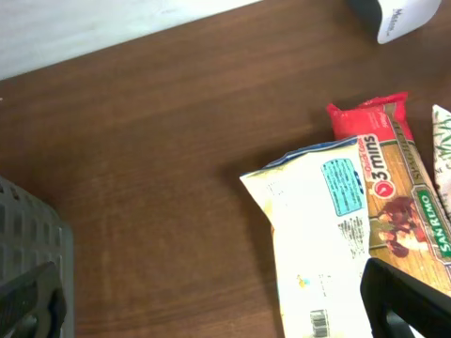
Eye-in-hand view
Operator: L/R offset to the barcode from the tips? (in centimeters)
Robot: It comes to 10.6 cm right.
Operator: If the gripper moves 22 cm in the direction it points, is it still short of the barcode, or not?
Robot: no
